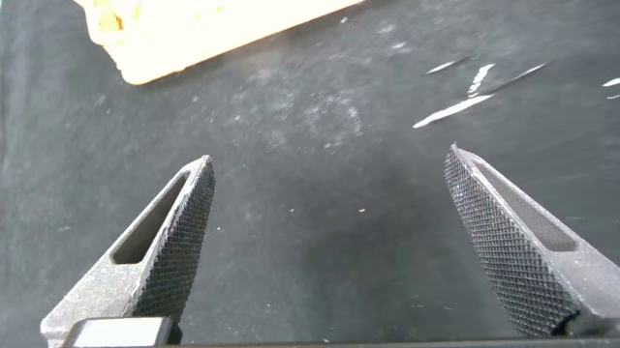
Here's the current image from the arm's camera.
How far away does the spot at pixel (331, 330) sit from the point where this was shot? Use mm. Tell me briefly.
Roughly 248 millimetres.
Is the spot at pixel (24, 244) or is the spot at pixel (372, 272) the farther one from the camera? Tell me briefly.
The spot at pixel (24, 244) is further.
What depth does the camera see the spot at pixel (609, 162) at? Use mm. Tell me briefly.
Approximately 293 millimetres.
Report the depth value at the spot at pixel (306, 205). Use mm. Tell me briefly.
302 millimetres from the camera.
